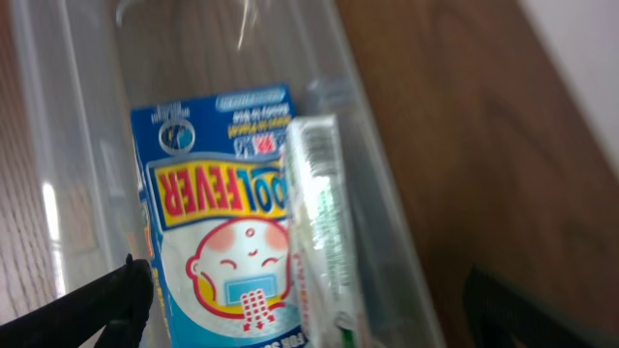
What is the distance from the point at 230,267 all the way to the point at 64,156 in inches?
5.27

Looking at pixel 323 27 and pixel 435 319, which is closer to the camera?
pixel 435 319

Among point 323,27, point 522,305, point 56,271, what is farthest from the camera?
point 323,27

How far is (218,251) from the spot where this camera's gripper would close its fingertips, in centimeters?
9.7

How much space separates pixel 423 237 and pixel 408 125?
9.1 centimetres

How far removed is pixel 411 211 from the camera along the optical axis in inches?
9.66

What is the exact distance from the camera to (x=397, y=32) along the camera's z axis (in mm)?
277

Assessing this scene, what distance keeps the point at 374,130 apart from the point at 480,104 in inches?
4.26

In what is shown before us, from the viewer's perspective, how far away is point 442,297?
0.237 meters

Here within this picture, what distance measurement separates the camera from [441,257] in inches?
9.56

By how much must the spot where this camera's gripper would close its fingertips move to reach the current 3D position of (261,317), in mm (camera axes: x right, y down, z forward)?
(-25, 46, 80)

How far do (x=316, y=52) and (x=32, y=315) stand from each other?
0.240 m

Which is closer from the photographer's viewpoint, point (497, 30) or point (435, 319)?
point (435, 319)

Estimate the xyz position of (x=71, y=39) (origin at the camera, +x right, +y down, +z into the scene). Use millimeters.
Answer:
(-165, -94, 218)

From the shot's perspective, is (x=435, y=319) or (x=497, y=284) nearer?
(x=497, y=284)

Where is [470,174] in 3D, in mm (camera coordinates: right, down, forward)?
(138, 2, 264)

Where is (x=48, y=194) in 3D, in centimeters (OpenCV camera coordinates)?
(-16.3, 1.4, 19.6)

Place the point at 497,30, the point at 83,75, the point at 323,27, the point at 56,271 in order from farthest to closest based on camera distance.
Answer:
1. the point at 497,30
2. the point at 323,27
3. the point at 83,75
4. the point at 56,271

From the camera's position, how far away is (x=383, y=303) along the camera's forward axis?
0.227m

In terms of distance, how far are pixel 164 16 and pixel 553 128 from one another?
35.3 centimetres

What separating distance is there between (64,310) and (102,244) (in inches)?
6.15

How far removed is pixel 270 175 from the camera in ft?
0.625

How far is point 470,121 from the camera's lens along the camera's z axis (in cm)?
27.4

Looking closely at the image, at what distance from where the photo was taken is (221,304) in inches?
6.80

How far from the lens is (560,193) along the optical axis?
0.917ft

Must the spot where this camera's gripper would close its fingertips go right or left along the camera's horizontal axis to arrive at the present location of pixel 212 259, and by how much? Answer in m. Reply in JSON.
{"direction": "left", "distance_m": 0.053}

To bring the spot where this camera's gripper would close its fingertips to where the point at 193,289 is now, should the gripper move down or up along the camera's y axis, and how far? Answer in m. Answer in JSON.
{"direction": "down", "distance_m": 0.029}
